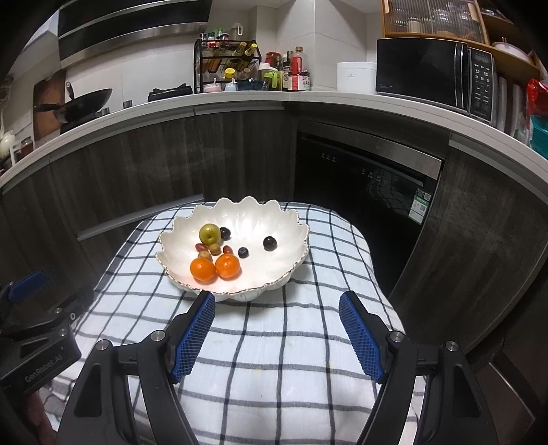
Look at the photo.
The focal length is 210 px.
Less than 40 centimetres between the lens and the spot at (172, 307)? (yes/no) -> yes
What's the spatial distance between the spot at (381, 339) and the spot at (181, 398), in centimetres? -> 26.1 centimetres
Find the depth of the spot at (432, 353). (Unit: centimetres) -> 6.1 centimetres
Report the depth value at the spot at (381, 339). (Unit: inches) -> 2.9 inches
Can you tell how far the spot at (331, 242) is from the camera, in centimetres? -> 46.2 centimetres
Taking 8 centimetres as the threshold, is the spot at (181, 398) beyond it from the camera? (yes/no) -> yes
